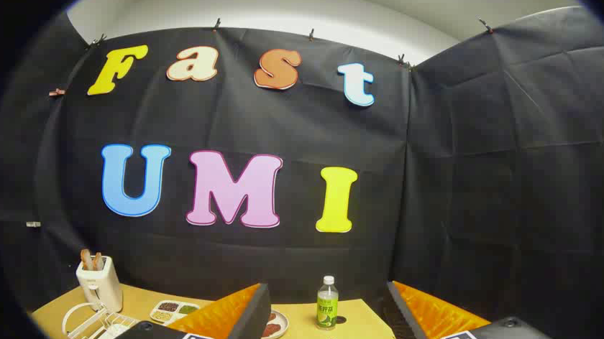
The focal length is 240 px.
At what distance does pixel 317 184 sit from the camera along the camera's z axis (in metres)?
0.93

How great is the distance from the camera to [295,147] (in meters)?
0.93

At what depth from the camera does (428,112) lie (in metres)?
0.99

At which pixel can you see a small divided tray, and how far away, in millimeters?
(170,311), 534 millimeters

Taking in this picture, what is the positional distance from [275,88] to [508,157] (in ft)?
3.11

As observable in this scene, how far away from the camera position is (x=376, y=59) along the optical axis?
3.679 feet

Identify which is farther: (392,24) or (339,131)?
(392,24)

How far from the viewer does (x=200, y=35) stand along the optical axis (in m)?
0.88

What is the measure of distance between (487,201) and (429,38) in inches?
59.08

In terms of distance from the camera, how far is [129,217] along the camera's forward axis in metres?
0.71

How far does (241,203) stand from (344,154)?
476mm

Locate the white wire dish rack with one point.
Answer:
[91, 329]

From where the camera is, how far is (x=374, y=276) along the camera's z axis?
0.94m

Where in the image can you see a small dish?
(274, 325)

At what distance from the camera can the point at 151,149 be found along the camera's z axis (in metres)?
0.77

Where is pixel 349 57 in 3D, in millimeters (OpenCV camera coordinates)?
(221, -669, 1074)

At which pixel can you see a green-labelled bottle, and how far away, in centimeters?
(327, 303), 53.2 centimeters

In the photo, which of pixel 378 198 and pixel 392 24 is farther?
pixel 392 24

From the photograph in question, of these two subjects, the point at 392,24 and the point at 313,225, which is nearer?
the point at 313,225

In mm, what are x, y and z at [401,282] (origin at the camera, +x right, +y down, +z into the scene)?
(450, 596, 896)

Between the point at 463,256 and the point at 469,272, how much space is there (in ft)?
0.25

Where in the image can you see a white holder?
(100, 284)
